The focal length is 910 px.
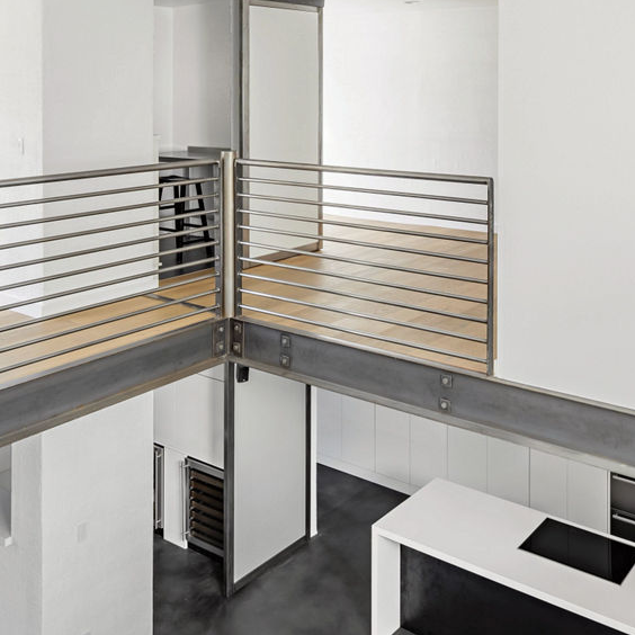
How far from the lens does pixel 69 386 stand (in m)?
4.23

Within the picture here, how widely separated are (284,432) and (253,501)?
23.5 inches

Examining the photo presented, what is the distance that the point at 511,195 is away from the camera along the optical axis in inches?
163

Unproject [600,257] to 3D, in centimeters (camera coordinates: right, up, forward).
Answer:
(122, 25, 394)

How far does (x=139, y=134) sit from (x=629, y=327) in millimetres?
3334

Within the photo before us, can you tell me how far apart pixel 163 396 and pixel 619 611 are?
403 centimetres

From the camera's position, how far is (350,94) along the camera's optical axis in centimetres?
935

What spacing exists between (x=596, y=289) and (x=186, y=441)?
4.15 meters

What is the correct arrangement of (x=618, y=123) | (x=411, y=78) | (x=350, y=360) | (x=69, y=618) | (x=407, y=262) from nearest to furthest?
(x=618, y=123)
(x=350, y=360)
(x=69, y=618)
(x=407, y=262)
(x=411, y=78)

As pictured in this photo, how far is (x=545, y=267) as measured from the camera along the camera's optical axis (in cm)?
410

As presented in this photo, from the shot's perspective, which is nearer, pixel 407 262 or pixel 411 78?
pixel 407 262

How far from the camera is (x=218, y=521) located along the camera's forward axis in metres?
7.24

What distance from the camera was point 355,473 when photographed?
8.92m

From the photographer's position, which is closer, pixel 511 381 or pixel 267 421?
pixel 511 381

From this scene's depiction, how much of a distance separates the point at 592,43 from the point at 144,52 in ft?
9.81

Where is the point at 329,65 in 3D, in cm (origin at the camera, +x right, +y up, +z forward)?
(12, 254, 950)

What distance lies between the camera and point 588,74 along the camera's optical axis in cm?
391

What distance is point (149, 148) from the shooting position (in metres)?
5.89

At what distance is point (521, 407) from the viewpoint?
4.15 meters

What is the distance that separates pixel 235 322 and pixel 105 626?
237 centimetres

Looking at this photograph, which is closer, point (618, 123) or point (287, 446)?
point (618, 123)

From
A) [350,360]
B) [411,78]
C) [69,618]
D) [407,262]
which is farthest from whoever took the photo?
[411,78]

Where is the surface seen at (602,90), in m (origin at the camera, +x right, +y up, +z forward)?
(1.19, 0.94, 3.88)
